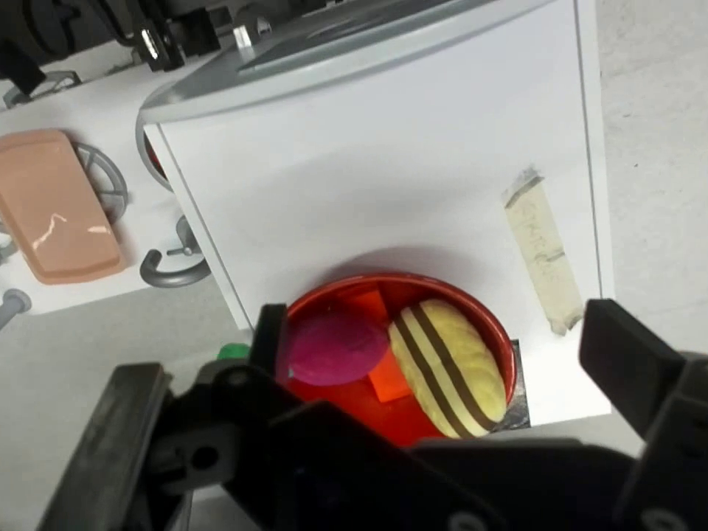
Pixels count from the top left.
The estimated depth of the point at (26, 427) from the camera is 1620 mm.
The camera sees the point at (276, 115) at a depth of 311 mm.
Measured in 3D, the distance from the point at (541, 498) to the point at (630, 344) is 66 mm.
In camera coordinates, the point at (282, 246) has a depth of 353 mm.
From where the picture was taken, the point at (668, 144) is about 1099 mm away.
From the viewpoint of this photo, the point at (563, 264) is 348 mm away.
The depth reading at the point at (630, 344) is 132 mm.
